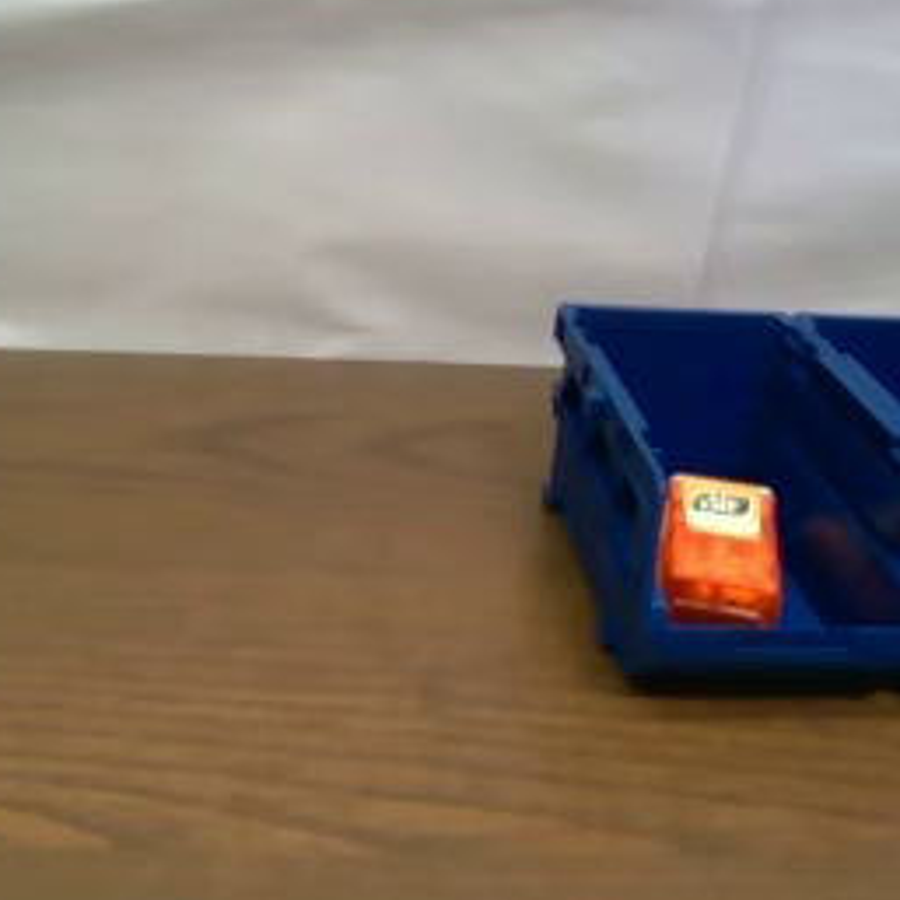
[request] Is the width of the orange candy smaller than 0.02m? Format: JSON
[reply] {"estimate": false}
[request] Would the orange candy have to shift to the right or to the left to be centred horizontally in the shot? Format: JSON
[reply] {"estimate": "left"}
